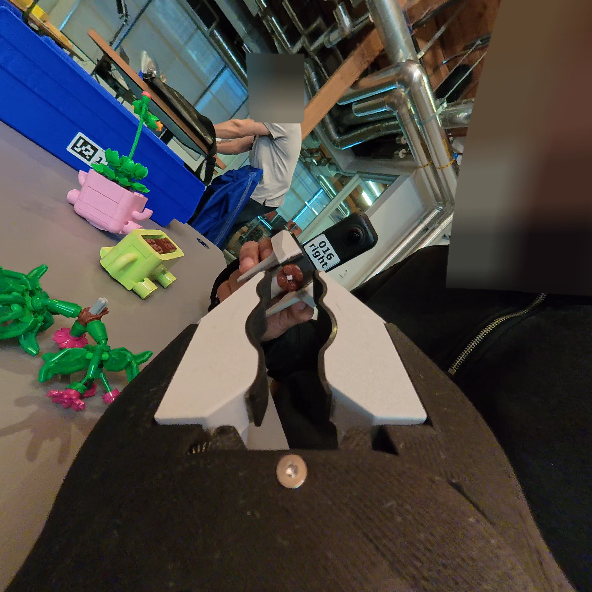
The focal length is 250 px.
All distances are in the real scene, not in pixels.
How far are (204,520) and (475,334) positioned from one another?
289 mm

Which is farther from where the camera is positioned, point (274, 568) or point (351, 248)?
point (351, 248)

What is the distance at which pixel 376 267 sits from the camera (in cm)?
330.2

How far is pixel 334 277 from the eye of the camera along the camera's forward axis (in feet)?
11.307

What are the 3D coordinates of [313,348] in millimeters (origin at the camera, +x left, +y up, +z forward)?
(-26, -81, 388)

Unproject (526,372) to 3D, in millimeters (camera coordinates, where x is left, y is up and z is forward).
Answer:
(-189, -63, 210)

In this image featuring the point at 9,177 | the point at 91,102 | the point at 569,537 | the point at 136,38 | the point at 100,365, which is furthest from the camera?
the point at 136,38

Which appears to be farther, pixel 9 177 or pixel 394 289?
pixel 394 289

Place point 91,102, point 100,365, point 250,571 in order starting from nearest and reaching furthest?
point 250,571
point 100,365
point 91,102

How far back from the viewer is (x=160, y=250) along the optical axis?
23.6cm

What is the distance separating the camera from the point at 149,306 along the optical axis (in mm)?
231

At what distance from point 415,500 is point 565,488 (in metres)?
0.204

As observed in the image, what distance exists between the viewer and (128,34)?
481.6 cm

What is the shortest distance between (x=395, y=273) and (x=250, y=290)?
0.334m

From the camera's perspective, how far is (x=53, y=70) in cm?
28.8

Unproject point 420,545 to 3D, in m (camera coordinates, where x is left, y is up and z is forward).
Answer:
(-0.020, -0.040, 0.041)

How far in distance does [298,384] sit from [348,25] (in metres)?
3.275

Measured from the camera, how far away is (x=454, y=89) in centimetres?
267.5

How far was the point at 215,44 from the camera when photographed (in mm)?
4893

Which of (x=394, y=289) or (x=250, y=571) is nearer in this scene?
(x=250, y=571)

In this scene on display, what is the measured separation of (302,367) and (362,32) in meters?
3.887

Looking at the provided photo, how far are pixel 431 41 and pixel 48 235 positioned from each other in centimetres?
342.8

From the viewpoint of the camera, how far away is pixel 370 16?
2312mm
